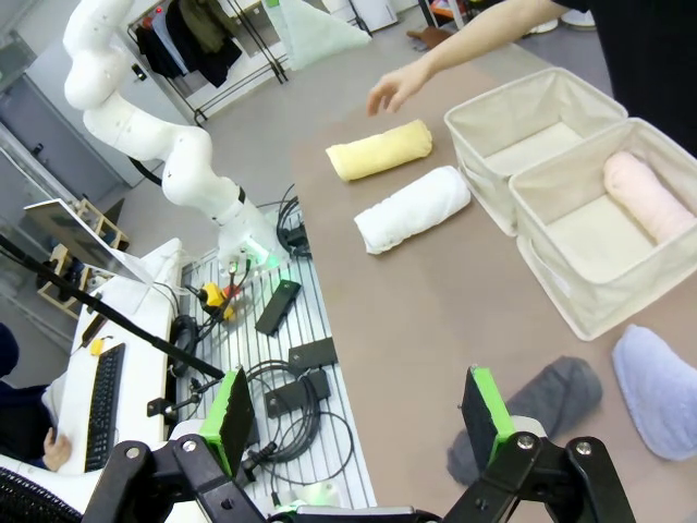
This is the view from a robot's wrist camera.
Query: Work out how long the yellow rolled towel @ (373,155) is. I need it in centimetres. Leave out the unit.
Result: 22.2
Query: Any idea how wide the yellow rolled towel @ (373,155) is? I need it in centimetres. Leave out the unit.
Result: 7.7
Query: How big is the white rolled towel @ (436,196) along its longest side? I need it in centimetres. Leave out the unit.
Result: 20.6
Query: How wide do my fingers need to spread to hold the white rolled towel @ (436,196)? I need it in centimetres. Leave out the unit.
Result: 8.4
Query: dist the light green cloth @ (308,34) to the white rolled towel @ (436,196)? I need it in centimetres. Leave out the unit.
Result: 42.0
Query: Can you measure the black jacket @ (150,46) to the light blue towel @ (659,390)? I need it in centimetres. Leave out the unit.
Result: 450.0
